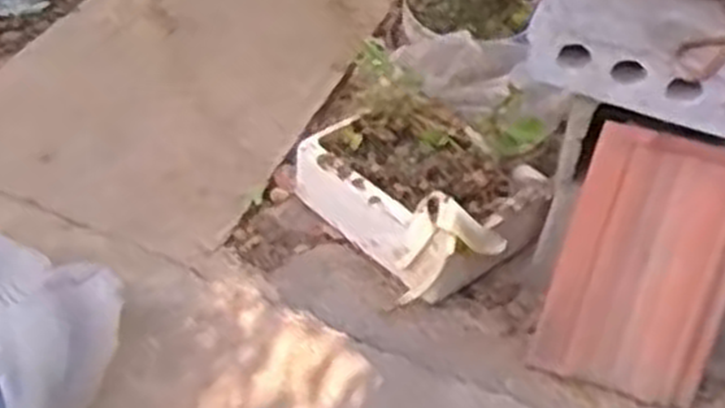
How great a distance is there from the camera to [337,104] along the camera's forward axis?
5.341 ft

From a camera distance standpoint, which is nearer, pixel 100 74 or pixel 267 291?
pixel 267 291

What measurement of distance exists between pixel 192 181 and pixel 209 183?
0.027 m

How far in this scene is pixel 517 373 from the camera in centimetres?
129.4

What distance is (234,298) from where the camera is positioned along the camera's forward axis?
1303mm

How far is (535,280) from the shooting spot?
138.7cm

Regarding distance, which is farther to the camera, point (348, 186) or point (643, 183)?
point (348, 186)

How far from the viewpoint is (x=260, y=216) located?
1.433 m

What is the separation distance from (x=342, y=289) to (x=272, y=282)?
0.331 ft

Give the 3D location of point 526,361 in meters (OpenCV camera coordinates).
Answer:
(0.218, 0.210, 1.302)

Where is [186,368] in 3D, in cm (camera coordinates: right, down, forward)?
(-22.8, 21.3, 121.6)

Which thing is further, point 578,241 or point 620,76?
point 578,241

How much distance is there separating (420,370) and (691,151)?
1.410 ft

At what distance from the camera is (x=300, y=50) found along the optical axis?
5.717 ft

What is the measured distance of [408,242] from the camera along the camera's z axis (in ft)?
4.267

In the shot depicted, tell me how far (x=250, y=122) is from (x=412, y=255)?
1.364 feet

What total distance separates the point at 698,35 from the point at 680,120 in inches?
3.84

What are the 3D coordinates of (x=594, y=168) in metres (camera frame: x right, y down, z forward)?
(0.283, -0.045, 1.193)

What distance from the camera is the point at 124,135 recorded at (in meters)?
1.481

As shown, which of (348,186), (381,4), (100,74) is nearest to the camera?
(348,186)

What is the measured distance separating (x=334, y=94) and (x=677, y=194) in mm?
649

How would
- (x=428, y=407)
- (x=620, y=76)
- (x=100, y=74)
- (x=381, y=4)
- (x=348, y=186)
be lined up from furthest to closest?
1. (x=381, y=4)
2. (x=100, y=74)
3. (x=348, y=186)
4. (x=428, y=407)
5. (x=620, y=76)

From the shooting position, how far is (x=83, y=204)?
4.546 ft
